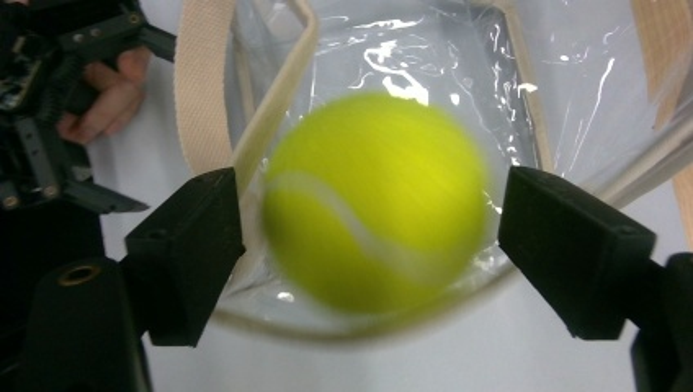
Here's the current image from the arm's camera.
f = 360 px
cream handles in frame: Yes.
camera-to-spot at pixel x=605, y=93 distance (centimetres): 31.0
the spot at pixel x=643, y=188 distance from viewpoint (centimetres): 18.8
